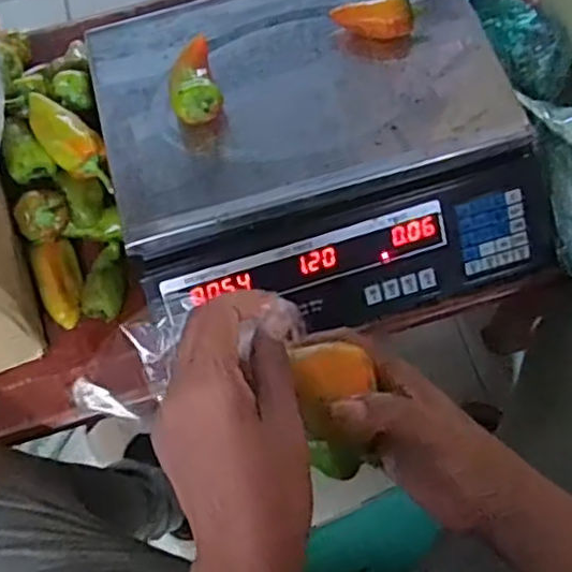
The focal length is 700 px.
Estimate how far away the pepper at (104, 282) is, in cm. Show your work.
Endpoints: (114, 242), (100, 321)
True size ~ 7.3 cm
Apparent size = sqrt((114 - 100)**2 + (321 - 242)**2) = 80 px
Distance = focal length * true size / apparent size = 700 * 7.3 / 80 = 63.9 cm
